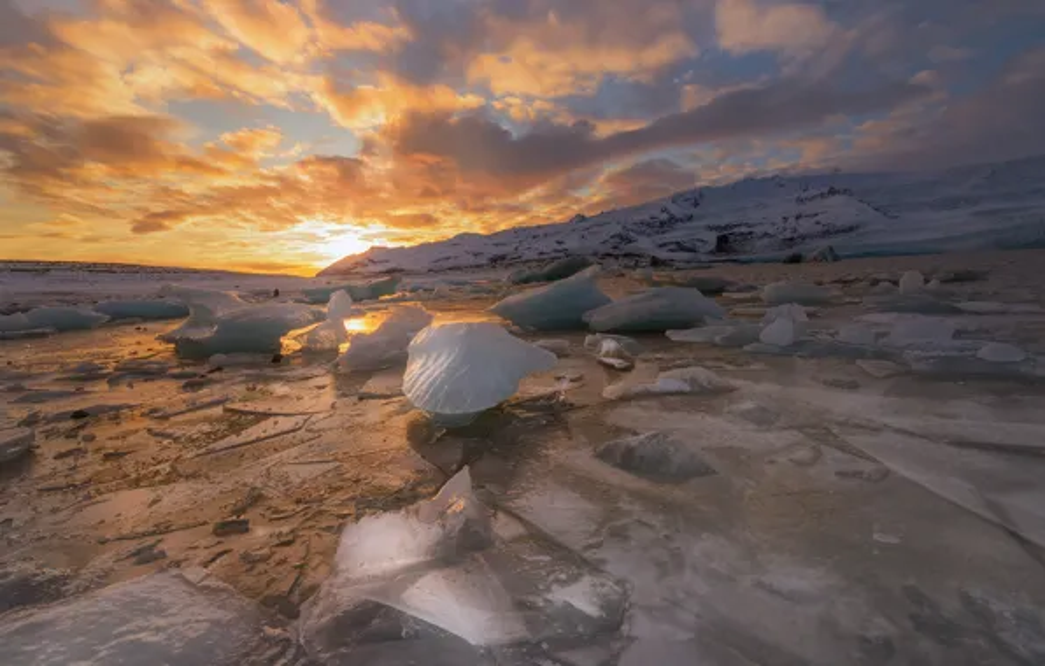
Input: how far away is the iceberg at pixel (469, 368) from the ice chunk at pixel (416, 533)
(1) 4 feet (2) 6 feet
Output: (1) 4 feet
Input: Check whether the distance from the camera to the ice chunk at pixel (416, 533) is below 4 feet.
(1) Yes (2) No
Output: (2) No
Input: Find the depth of the iceberg at pixel (469, 368).
(1) 21 feet (2) 47 feet (3) 10 feet
Output: (3) 10 feet
Input: Could you estimate how far pixel (467, 395) is from the camera?
(1) 14 feet (2) 9 feet
Output: (2) 9 feet
